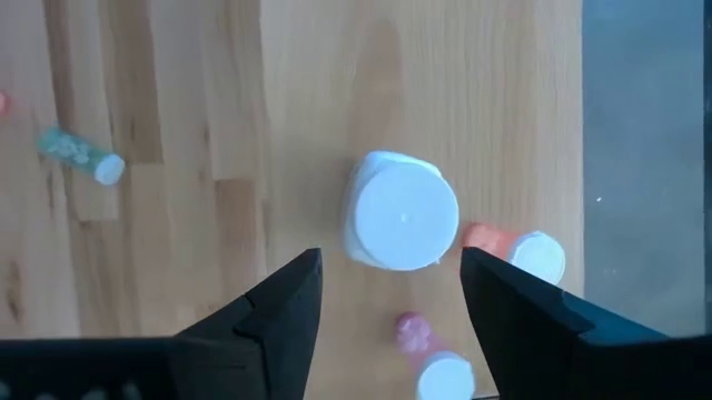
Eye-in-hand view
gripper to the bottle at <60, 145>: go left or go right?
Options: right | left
left
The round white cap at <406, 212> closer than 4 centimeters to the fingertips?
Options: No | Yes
Yes
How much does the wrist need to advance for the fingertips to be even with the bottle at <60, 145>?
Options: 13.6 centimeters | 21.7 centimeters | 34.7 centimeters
21.7 centimeters
